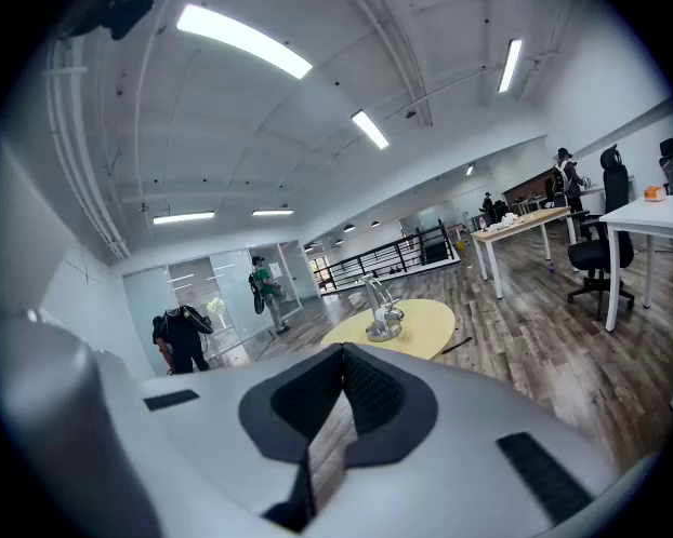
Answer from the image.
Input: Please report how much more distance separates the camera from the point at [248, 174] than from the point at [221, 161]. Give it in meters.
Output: 0.78
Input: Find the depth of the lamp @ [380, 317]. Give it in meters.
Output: 0.60
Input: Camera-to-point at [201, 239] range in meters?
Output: 3.75
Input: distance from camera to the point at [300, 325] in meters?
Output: 3.61
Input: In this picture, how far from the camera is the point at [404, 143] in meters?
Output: 3.34
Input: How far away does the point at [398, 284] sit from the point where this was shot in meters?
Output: 3.74
